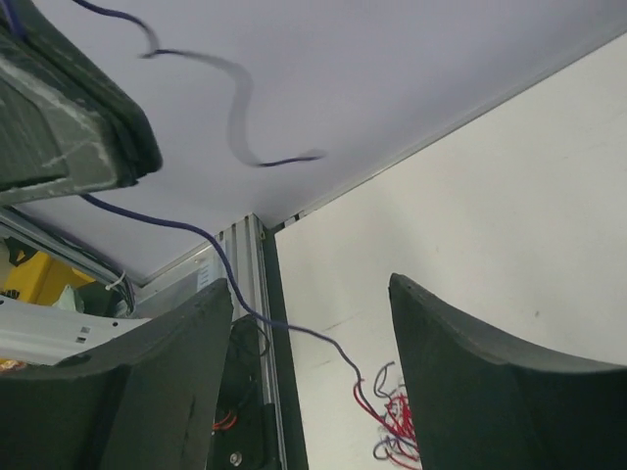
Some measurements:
Q: How far back from the lens is the surface at column 403, row 291?
1. 27.7 cm
2. 59.6 cm
3. 12.9 cm
4. 127.9 cm
A: 3. 12.9 cm
Q: Is the surface at column 310, row 377 out past 20 cm from the camera?
1. No
2. Yes
A: 2. Yes
Q: farther from camera: the surface at column 199, row 149 than the surface at column 318, row 20?
1. Yes
2. No
A: 1. Yes
Q: Along the viewing direction, how far away is the surface at column 38, row 342?
1. 73.1 cm
2. 8.3 cm
3. 17.2 cm
4. 35.4 cm
A: 4. 35.4 cm
Q: What distance is the surface at column 318, row 402 from the camera at?
1. 61.4 cm
2. 42.8 cm
A: 2. 42.8 cm
Q: Depth of the surface at column 529, row 107 from the viewer?
1. 50.2 cm
2. 143.9 cm
3. 29.7 cm
4. 85.0 cm
A: 1. 50.2 cm
Q: Length of the straight line joining the surface at column 403, row 291 and the surface at column 38, row 342?
1. 37.4 cm
2. 298.6 cm
3. 149.4 cm
4. 74.7 cm
A: 1. 37.4 cm
